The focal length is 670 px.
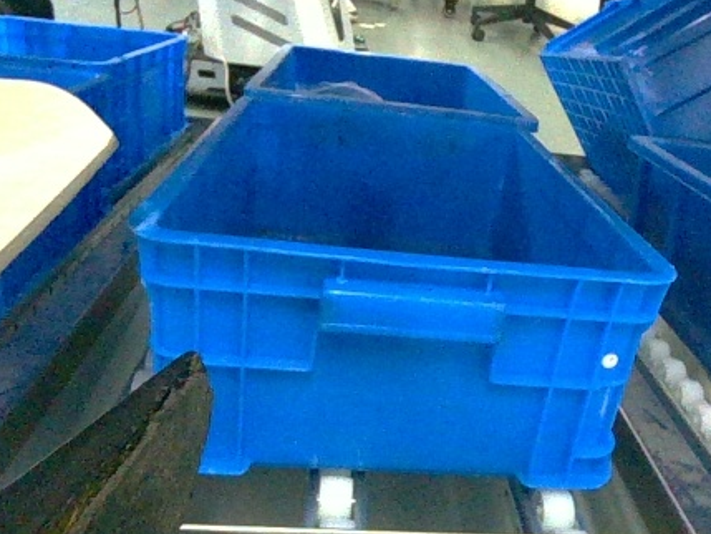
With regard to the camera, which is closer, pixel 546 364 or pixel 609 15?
pixel 546 364

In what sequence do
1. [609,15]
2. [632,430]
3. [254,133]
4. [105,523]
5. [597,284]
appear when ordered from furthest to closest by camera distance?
[609,15], [254,133], [632,430], [597,284], [105,523]

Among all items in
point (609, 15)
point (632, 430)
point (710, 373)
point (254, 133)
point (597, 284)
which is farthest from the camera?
point (609, 15)

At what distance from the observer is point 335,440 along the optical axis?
0.428 m

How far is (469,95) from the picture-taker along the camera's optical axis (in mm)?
1082

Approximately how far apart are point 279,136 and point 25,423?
0.408m

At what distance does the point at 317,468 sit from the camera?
45.6 centimetres

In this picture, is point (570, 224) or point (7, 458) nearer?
point (7, 458)

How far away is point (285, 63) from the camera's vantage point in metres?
1.024

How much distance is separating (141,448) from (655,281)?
0.358 meters

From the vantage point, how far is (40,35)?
109.0cm

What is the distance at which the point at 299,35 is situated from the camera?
5.755 ft

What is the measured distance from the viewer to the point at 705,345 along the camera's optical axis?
63.0 cm

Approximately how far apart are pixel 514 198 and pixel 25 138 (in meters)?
0.538

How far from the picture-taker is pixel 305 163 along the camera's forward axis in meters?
0.775

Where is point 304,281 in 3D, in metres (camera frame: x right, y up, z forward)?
(-0.028, -0.008, 0.373)

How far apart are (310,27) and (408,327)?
5.035 ft

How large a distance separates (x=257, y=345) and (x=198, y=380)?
30.0cm

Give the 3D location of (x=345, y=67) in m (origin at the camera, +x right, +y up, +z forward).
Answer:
(-0.016, 0.339, 1.117)

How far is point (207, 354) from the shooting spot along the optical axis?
397mm

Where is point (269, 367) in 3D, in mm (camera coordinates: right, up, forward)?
(-49, -58, 395)

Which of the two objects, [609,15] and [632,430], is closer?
[632,430]

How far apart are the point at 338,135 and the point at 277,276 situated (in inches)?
16.46
